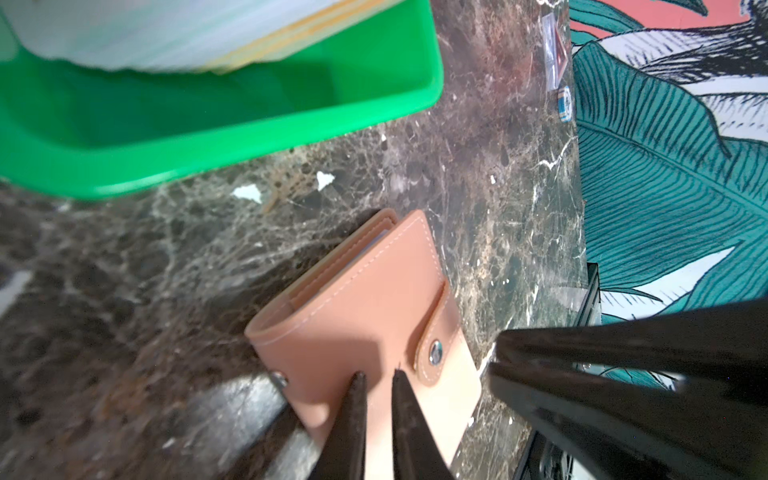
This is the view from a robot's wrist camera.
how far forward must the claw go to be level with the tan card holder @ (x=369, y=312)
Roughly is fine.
1 cm ahead.
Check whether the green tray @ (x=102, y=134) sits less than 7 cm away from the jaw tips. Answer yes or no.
no
